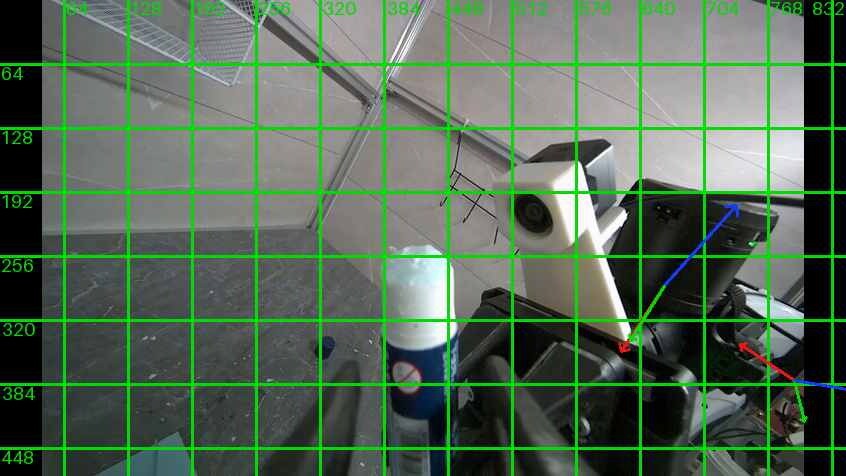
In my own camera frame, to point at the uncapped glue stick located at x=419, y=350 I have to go up.
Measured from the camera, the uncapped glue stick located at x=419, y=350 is 7.6 cm away.
